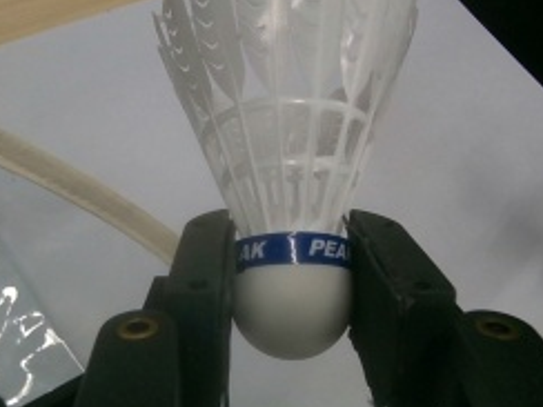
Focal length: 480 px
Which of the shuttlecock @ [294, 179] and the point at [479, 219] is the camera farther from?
the point at [479, 219]
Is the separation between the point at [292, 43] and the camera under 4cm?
no
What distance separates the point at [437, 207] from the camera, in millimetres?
451mm
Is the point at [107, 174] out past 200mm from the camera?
yes
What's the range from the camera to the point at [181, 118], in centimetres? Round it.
40cm
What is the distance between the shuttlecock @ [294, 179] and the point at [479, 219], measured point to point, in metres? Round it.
0.43m
